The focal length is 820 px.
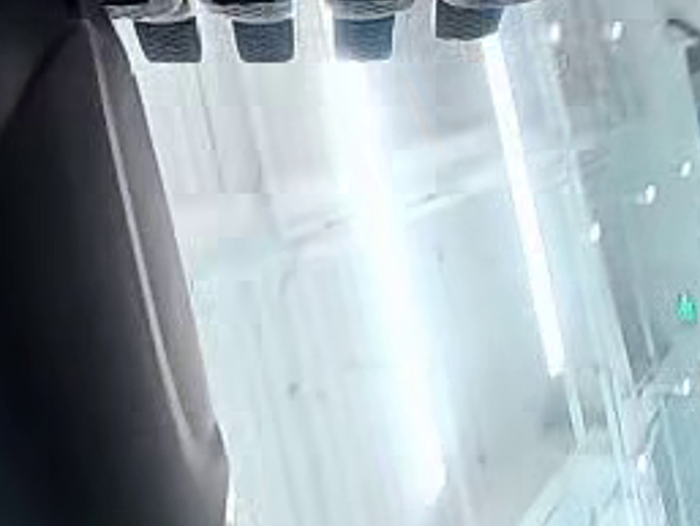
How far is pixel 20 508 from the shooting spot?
0.060 metres

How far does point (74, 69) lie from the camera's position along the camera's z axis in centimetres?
5.8

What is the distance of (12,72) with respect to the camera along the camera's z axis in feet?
0.174

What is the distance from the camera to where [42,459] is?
60 millimetres

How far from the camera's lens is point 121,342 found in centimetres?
6.5

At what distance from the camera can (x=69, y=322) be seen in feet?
0.198

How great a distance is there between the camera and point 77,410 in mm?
62

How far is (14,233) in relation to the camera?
5.5 cm

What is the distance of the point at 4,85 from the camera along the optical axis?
2.06 inches
